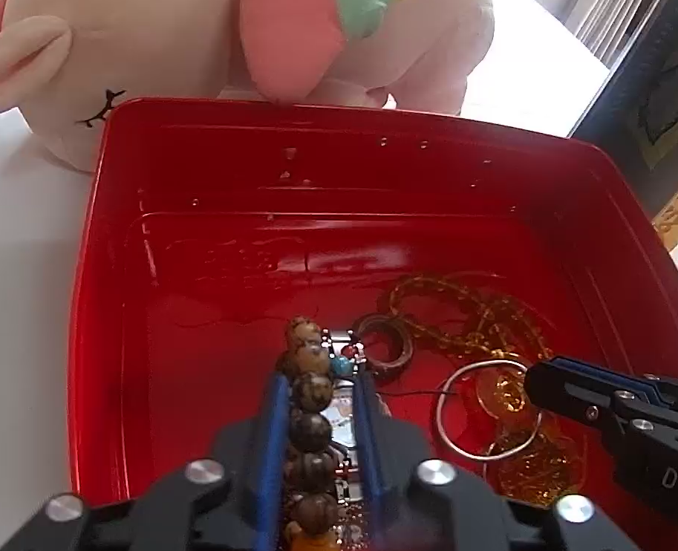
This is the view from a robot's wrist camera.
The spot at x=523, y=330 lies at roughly 22.1 centimetres from the camera.
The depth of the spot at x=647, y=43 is 17.3 centimetres.
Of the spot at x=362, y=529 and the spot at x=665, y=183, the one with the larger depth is the spot at x=665, y=183.
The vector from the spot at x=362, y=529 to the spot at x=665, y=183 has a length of 24.4 centimetres.
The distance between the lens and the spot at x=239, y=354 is 17.7 centimetres.
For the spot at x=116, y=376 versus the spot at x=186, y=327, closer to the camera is the spot at x=116, y=376.
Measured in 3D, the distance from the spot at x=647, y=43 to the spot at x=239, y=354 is 25.1 centimetres.
